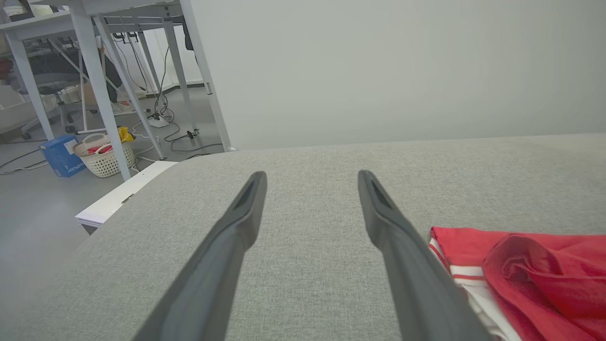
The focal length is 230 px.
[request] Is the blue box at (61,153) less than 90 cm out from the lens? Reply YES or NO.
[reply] NO
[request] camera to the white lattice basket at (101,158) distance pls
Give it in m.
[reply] About 1.187 m
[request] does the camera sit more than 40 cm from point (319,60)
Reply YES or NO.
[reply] YES
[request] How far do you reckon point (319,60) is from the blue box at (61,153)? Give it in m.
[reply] About 1.606 m
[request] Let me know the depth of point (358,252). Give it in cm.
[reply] About 23.6 cm
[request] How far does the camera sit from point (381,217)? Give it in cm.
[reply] About 8.2 cm
